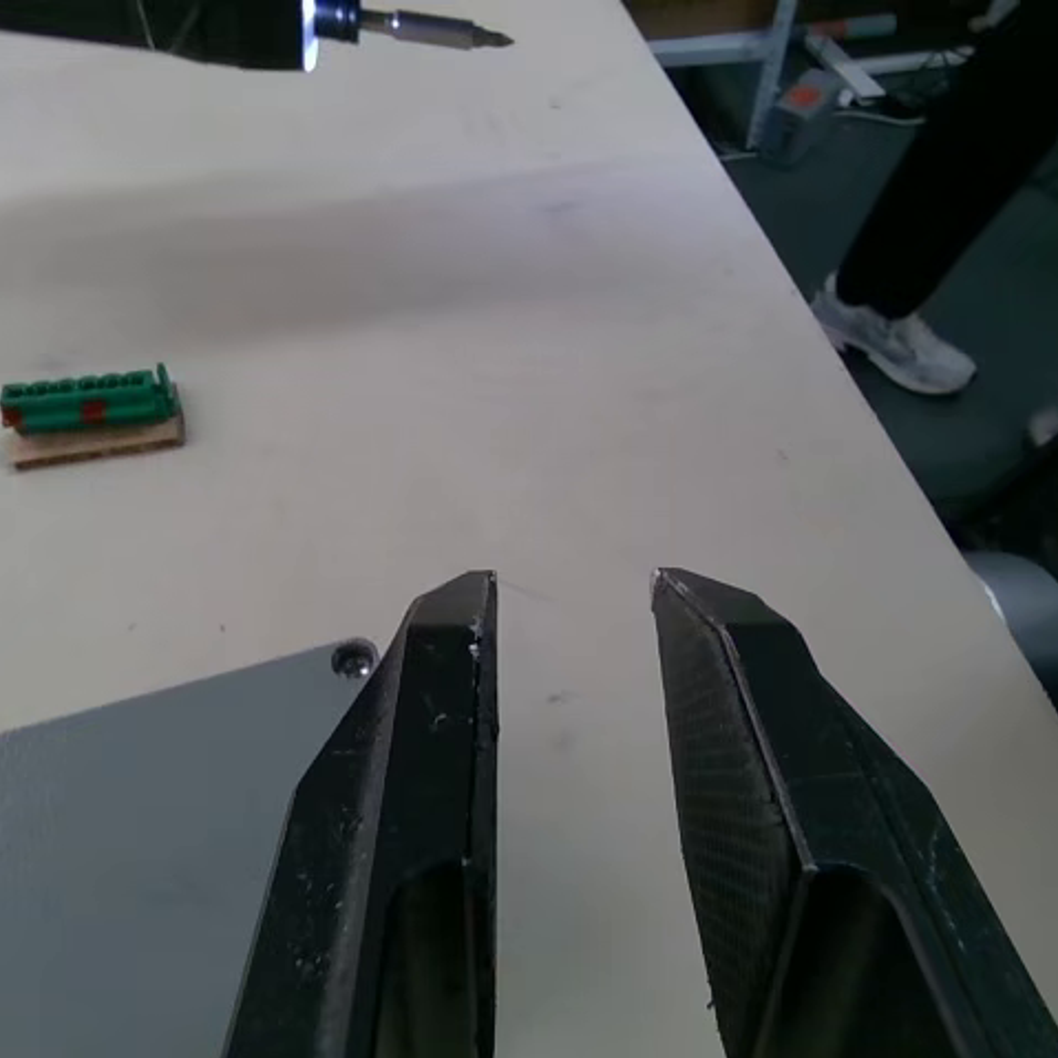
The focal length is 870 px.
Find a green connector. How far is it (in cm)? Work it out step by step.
Pixel: (124, 398)
Opposite edges: (3, 413), (176, 391)
Size in pixels = sqrt((176 - 3)^2 + (413 - 391)^2) = 174 px
True size: about 4.9 cm
Depth = focal length * true size / size in pixels = 870 * 4.9 / 174 = 24.5 cm
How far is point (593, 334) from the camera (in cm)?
30.1
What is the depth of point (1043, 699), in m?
0.22
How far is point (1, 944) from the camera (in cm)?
12.9
